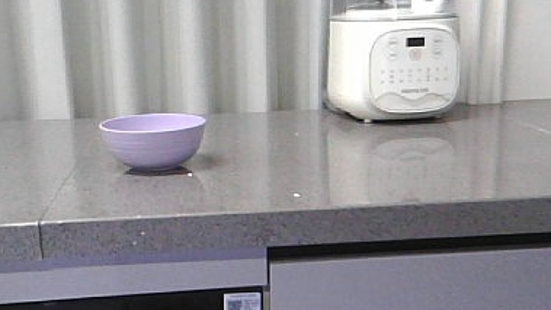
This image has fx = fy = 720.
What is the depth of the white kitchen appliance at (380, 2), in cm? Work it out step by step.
Physical span ≈ 21.1 cm
Opposite edges: (332, 2), (454, 2)
Span in pixels = 454 - 332 = 122 px
Distance = focal length * physical span / span in pixels = 720 * 21.1 / 122 = 124.5 cm
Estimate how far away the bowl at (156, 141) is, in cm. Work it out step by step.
Physical span ≈ 11.4 cm
Opposite edges: (105, 141), (199, 141)
Span in pixels = 199 - 105 = 94 px
Distance = focal length * physical span / span in pixels = 720 * 11.4 / 94 = 87.3 cm
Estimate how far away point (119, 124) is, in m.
0.94
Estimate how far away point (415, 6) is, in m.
1.16
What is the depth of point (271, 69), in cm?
133.1
